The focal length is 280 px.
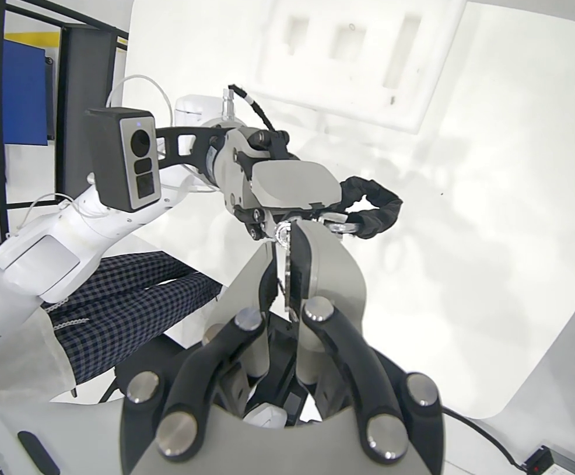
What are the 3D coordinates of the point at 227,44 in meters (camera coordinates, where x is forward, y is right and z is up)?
(0.544, -0.120, 0.378)

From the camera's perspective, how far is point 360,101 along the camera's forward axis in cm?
42.1

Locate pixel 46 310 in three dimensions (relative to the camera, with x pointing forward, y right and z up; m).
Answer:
(0.730, -0.648, -0.197)

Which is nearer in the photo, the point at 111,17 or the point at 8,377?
the point at 8,377

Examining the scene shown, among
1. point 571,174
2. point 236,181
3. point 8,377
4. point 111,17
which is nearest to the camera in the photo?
point 236,181

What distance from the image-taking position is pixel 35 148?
1841mm

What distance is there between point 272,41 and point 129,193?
41.6cm

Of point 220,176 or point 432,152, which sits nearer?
point 220,176

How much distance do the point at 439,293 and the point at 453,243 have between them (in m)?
0.087

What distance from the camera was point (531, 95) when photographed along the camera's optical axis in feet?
1.140

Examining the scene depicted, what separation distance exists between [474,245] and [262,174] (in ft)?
1.266

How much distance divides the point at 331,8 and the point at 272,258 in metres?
0.473

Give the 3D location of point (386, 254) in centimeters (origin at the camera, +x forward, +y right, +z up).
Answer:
(48.0, 17.0, -3.0)

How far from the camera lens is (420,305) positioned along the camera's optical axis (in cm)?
46.8

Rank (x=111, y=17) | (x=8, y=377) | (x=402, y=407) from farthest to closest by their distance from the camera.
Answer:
1. (x=111, y=17)
2. (x=8, y=377)
3. (x=402, y=407)

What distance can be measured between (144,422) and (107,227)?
36.9 centimetres

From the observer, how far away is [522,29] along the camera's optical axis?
0.337m

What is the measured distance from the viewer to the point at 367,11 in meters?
0.396

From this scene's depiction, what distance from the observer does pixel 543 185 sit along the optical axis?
35.8 centimetres

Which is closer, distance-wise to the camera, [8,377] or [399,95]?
[399,95]

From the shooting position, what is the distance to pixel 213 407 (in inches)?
2.49

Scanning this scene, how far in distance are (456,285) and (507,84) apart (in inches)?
11.74

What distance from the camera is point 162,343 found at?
3.601 feet
